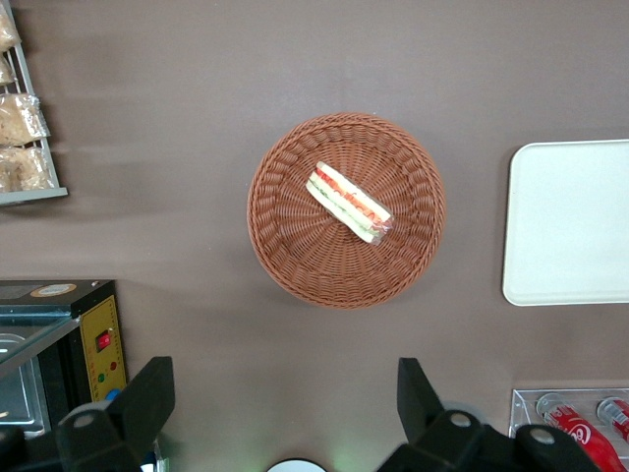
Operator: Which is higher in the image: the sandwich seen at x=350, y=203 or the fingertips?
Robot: the sandwich seen at x=350, y=203
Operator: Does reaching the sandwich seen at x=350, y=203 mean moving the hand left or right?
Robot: right
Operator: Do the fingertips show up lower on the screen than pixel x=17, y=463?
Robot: no
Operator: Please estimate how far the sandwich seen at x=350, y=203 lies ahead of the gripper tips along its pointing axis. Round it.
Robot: 0.37 meters
